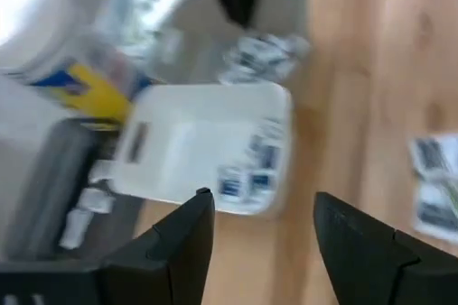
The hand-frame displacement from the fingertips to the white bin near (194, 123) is 7.6 cm to the left, 3.8 cm down and 30.4 cm forward.
